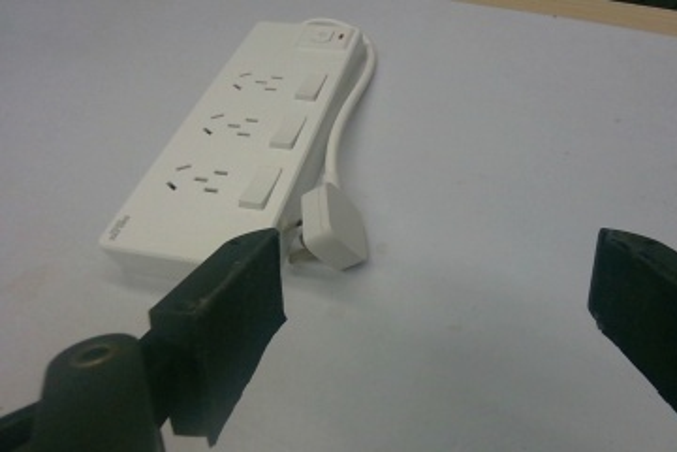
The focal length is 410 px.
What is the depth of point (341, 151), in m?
0.266
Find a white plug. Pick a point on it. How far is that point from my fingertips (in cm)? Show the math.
Where the fingertips would meet: pixel (430, 249), depth ≈ 11.2 cm
White plug: pixel (333, 230), depth ≈ 18.9 cm
Ahead = object depth − fingertip depth = 18.9 − 11.2 = 7.7 cm
Right of the fingertips ≈ -3.8 cm
Down from the fingertips ≈ -0.4 cm
Distance = √(ahead² + right² + down²) = √(7.7² + (-3.8)² + (-0.4)²) = 8.6 cm
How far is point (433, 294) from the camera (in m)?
0.204
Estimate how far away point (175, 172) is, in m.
0.225
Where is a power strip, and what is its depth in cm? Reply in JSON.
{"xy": [234, 172], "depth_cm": 22.4}
